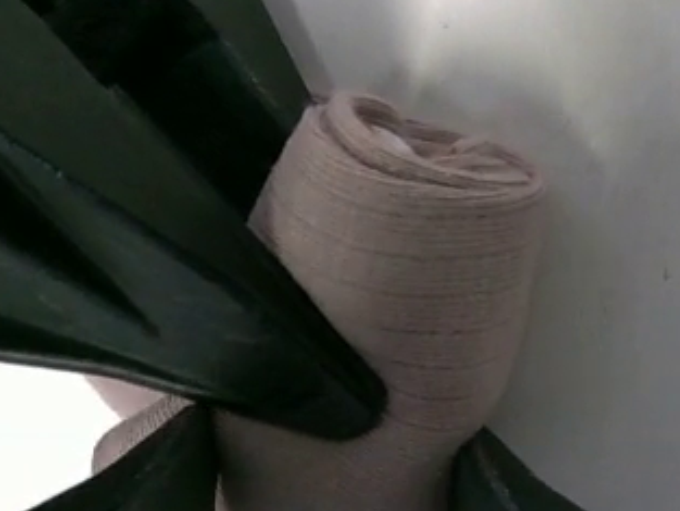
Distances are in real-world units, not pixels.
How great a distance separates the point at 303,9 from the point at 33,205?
64 millimetres

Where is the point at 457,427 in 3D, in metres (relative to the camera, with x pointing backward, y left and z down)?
(-0.126, -0.018, 0.026)

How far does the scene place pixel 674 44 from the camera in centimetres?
12.1

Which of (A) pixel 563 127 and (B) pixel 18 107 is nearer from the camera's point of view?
(B) pixel 18 107

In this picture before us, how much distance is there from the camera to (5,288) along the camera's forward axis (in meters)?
0.128

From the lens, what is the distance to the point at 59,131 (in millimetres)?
108

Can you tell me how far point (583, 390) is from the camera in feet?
0.447

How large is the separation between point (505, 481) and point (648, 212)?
4.8cm

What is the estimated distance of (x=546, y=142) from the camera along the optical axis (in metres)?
0.134

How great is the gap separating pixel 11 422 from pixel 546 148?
0.552ft

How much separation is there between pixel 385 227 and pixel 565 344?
0.131ft

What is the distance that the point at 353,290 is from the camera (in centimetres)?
12.1

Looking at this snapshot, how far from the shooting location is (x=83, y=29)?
137 millimetres

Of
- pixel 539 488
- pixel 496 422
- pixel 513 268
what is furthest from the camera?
pixel 496 422

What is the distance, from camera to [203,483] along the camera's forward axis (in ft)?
0.415

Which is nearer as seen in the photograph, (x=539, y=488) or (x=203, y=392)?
(x=539, y=488)

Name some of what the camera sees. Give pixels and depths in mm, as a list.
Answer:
- taupe sock (405, 303): 121 mm

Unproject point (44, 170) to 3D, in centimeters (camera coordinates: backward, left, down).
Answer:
(-10.6, 3.6, -1.0)
